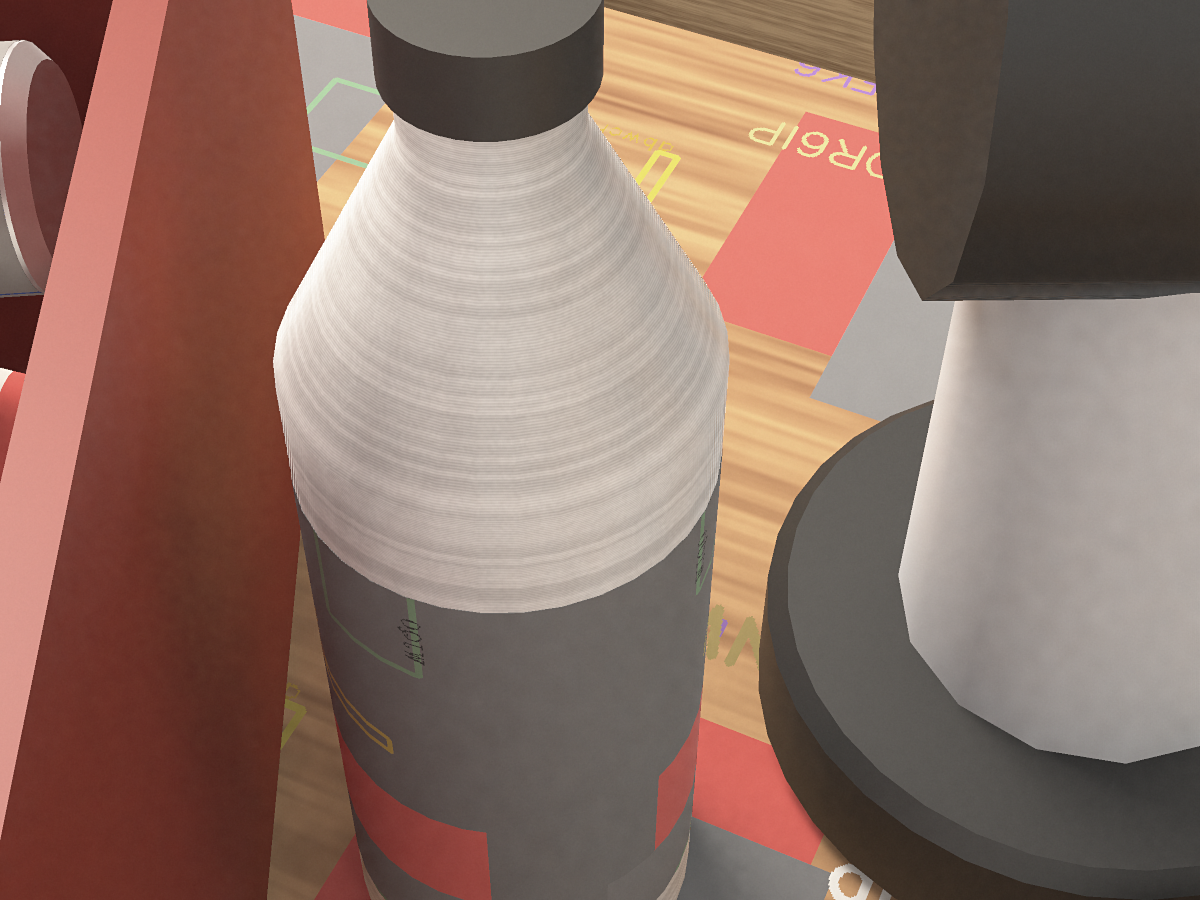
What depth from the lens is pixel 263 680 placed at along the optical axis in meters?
0.385

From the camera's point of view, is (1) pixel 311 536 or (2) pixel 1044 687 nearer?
(1) pixel 311 536

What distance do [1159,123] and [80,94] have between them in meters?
0.302

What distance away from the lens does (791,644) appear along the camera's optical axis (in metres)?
0.387

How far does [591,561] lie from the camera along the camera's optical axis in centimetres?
27.2

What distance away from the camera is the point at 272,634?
1.307ft

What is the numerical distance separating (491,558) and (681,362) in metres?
0.039

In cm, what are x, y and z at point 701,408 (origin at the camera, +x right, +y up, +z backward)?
(1.5, 0.6, -27.2)

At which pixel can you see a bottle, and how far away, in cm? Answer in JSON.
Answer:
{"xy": [507, 473], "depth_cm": 25.8}

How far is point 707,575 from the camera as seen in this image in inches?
12.17

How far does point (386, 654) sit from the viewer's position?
0.294 meters

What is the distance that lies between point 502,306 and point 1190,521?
0.132 metres

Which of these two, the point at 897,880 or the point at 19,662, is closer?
the point at 19,662

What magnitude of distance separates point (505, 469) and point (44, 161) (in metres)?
0.173

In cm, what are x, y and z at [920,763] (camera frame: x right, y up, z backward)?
(6.3, -6.2, -36.7)

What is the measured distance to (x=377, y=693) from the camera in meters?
0.305

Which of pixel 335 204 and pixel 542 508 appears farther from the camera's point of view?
pixel 335 204

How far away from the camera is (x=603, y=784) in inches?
12.59
